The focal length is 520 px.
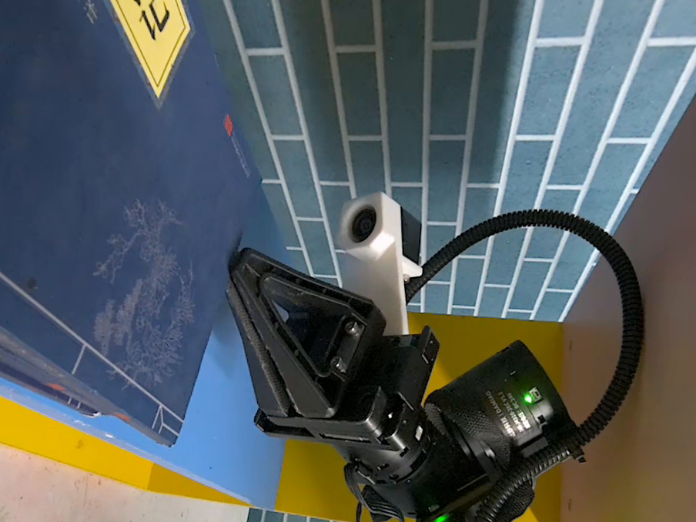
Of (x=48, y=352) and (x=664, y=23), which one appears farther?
(x=664, y=23)

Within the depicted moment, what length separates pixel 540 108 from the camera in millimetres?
507

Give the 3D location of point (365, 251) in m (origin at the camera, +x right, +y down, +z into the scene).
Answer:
(0.008, -0.002, 0.282)

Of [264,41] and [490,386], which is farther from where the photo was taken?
[264,41]

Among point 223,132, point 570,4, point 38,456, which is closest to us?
point 223,132

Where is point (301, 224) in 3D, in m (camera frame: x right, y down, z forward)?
(-0.063, -0.036, 0.688)

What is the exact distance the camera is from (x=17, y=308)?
0.123m

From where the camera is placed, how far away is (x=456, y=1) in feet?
1.464

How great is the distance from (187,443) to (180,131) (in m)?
0.171

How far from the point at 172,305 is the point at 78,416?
57 mm

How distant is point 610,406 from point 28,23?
0.942 ft

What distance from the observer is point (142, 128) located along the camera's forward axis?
17.0 centimetres

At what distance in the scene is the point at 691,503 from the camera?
8.54 inches

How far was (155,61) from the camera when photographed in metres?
0.175

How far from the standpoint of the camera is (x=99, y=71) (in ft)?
0.493

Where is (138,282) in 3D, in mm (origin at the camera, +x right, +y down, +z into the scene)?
(-70, 8, 172)

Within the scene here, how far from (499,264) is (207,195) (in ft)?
1.790

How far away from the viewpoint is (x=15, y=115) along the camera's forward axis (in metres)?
0.123

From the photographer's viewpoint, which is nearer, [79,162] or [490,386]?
[79,162]

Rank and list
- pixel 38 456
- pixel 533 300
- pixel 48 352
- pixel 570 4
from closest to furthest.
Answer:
pixel 48 352 → pixel 38 456 → pixel 570 4 → pixel 533 300

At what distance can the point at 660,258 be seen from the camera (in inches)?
11.59

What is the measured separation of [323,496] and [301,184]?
13.18 inches
